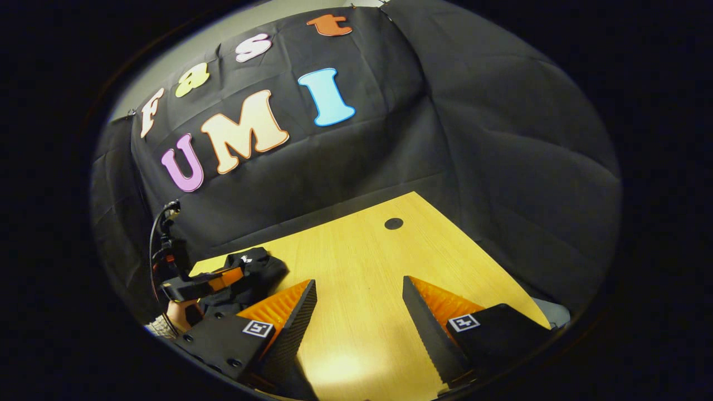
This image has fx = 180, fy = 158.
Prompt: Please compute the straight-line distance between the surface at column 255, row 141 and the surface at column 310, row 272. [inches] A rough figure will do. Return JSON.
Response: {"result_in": 24}

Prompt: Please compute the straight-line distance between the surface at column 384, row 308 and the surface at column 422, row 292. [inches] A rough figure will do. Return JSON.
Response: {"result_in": 8}

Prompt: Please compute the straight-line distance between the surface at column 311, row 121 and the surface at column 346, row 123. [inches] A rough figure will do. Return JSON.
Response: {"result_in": 6}

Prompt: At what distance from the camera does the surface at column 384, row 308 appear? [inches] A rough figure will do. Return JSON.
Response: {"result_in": 11}

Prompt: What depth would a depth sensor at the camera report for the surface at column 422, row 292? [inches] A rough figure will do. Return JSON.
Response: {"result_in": 5}

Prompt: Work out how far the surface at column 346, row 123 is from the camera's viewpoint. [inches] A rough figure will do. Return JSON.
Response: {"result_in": 25}

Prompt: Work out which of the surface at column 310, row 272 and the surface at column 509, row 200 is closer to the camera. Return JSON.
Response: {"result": "surface at column 310, row 272"}

